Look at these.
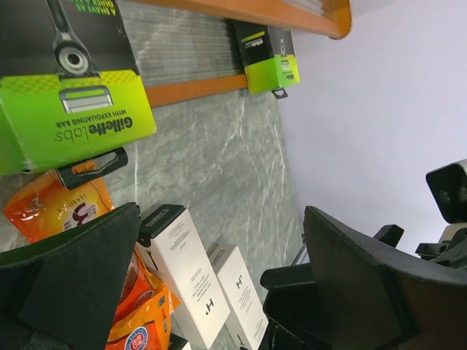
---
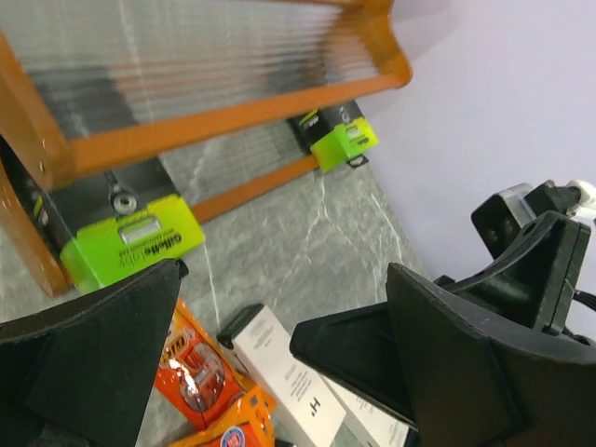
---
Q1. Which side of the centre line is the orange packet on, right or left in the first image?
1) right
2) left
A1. 2)

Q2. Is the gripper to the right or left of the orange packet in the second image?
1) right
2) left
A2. 1)

